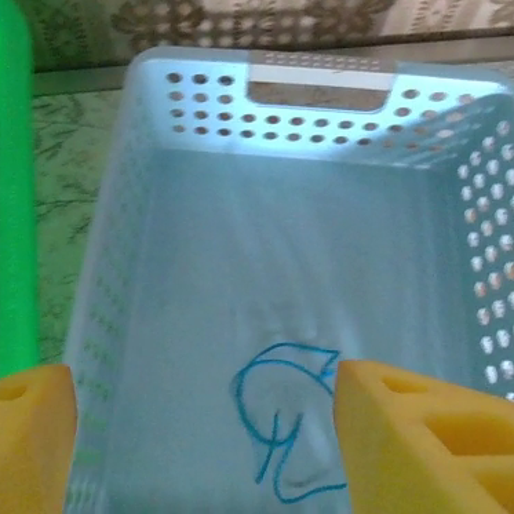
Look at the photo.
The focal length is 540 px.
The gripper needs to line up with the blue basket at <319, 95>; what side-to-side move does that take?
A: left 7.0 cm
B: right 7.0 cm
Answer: B: right 7.0 cm
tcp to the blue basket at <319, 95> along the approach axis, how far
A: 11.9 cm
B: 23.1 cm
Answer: B: 23.1 cm
